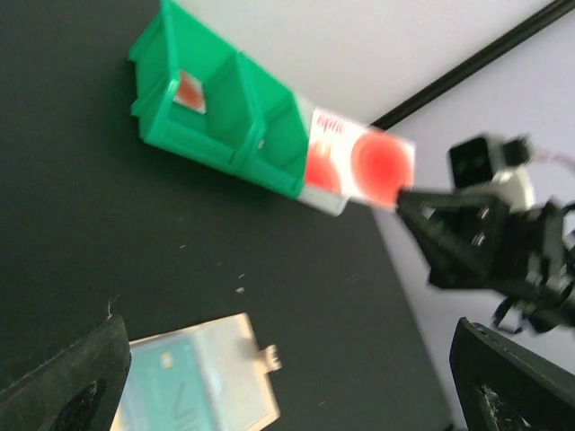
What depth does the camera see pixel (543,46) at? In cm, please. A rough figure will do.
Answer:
Seen from the camera, pixel (543,46) lies at a depth of 76 centimetres.
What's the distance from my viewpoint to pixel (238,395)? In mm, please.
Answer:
Pixel (238,395) appears at a camera distance of 310 millimetres.
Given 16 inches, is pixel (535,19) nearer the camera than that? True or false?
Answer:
False
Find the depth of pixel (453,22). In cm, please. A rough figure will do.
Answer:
From where the picture was taken, pixel (453,22) is about 74 centimetres away.
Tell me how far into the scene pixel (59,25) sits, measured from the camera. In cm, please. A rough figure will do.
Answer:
The range from the camera to pixel (59,25) is 36 centimetres.
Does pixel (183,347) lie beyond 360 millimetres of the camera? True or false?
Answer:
False
